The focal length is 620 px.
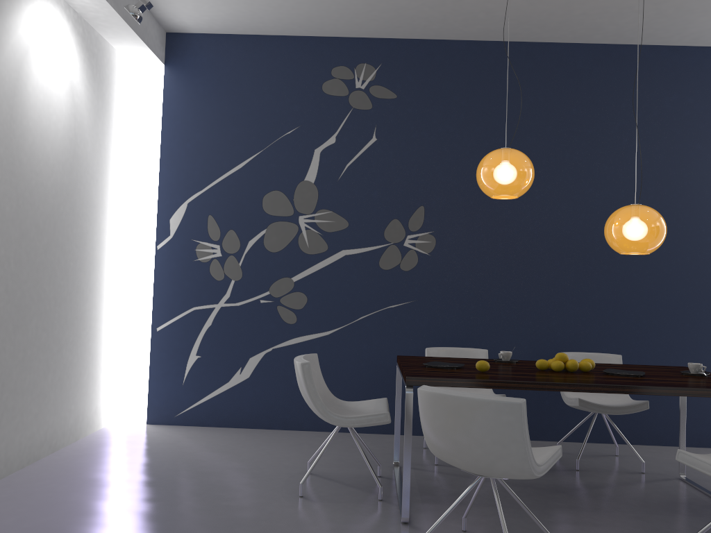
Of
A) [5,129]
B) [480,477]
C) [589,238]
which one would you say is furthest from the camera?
[589,238]

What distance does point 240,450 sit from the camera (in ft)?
15.3

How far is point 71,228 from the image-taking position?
179 inches

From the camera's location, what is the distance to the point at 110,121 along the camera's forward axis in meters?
5.15

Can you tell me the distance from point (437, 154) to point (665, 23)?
6.88 feet

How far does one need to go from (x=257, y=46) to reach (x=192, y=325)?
8.39 feet

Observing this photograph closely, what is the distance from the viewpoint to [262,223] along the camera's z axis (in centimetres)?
545

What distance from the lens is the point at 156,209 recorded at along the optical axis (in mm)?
5781

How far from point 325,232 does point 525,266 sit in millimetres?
1776

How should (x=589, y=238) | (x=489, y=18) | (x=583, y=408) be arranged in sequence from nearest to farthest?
(x=583, y=408)
(x=489, y=18)
(x=589, y=238)

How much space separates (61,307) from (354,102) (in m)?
2.94

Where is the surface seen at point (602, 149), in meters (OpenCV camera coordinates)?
(2.17, -1.03, 5.41)

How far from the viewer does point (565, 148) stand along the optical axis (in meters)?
5.42

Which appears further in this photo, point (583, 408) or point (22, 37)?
point (583, 408)

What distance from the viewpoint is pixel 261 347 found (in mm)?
5403

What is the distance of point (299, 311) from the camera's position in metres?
5.41

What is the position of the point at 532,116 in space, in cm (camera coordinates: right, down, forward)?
(156, -132, 543)

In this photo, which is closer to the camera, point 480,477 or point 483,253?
point 480,477

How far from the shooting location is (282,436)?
512 centimetres

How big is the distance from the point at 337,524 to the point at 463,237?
289 centimetres

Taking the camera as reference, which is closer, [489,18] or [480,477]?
[480,477]

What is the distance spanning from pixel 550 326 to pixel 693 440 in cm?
155

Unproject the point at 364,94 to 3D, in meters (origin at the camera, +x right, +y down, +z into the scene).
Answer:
(0.08, -1.53, 5.48)
